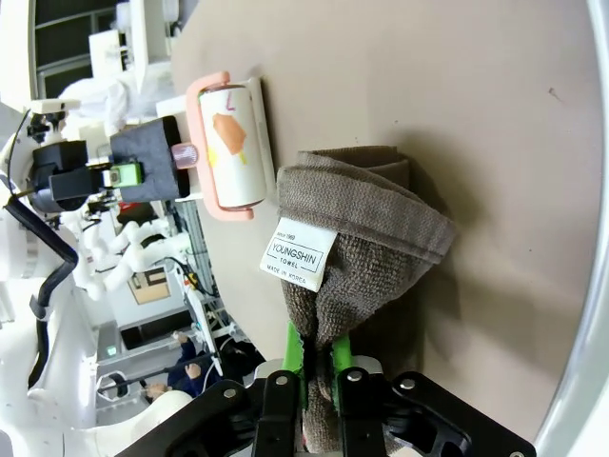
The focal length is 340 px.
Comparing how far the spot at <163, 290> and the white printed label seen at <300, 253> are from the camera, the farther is the spot at <163, 290>.
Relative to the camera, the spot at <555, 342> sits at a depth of 121 mm.
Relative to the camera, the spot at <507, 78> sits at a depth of 113 mm.
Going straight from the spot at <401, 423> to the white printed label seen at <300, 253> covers 65 mm.
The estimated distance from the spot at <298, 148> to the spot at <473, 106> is 171 mm.
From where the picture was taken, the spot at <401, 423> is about 89 mm away.
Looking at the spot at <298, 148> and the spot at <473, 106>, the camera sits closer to the spot at <473, 106>.
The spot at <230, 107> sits 283 mm from the camera.
